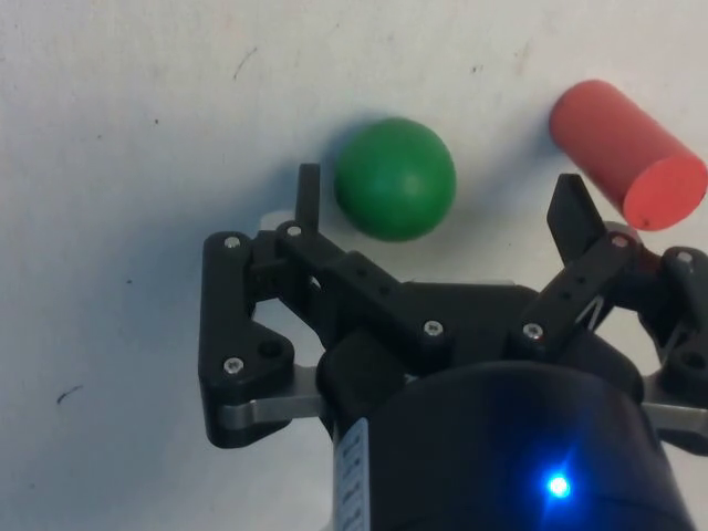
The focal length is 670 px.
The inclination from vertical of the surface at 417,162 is 45 degrees.
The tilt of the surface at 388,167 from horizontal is 46 degrees.
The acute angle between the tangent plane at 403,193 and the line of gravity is 71 degrees.
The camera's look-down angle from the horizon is 52 degrees.
